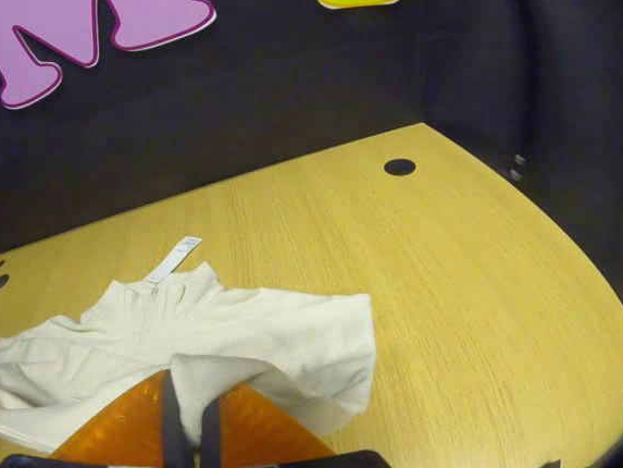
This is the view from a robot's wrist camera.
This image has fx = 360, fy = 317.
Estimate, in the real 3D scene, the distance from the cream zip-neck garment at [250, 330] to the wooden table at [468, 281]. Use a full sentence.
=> A straight line from the cream zip-neck garment at [250, 330] to the wooden table at [468, 281] would be 279 mm long.
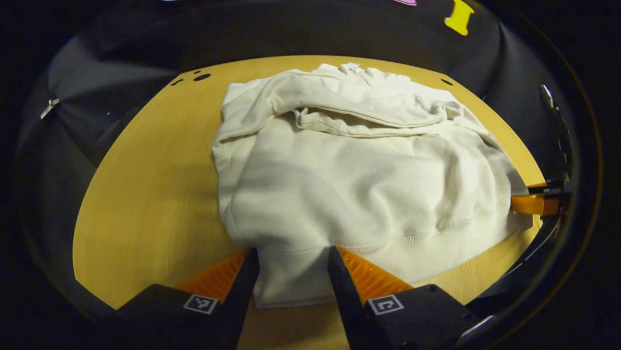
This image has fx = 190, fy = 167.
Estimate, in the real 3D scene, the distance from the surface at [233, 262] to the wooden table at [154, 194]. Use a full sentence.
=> A straight line from the surface at [233, 262] to the wooden table at [154, 194] would be 167 mm long.
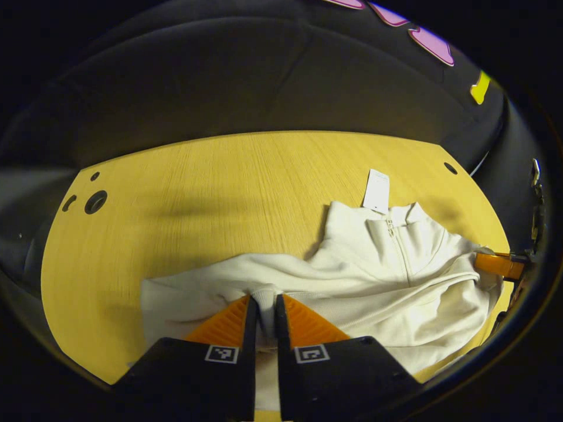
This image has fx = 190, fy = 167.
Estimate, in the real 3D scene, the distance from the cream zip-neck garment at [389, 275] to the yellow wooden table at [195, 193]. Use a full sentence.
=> A straight line from the cream zip-neck garment at [389, 275] to the yellow wooden table at [195, 193] would be 268 mm long.
